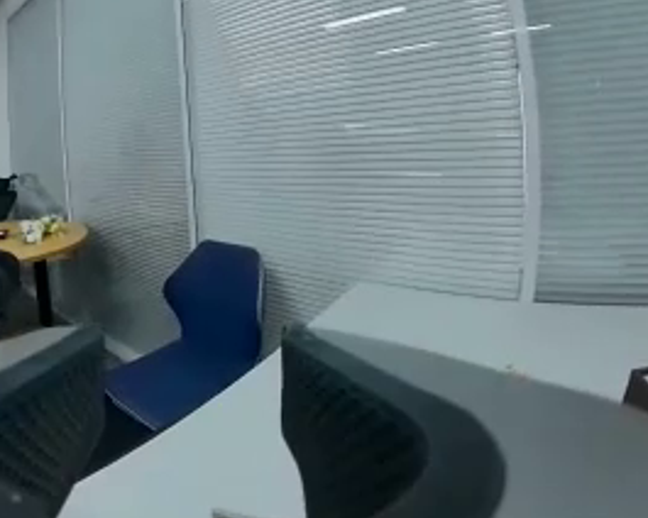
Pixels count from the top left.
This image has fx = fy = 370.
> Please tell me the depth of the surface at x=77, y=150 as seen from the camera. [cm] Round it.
172 centimetres
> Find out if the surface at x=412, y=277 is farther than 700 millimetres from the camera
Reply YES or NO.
YES
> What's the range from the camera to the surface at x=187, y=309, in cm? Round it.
133 centimetres
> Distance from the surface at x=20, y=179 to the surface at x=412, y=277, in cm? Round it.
283 centimetres
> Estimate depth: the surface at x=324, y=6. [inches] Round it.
37 inches
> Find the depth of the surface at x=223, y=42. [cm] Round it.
111 centimetres
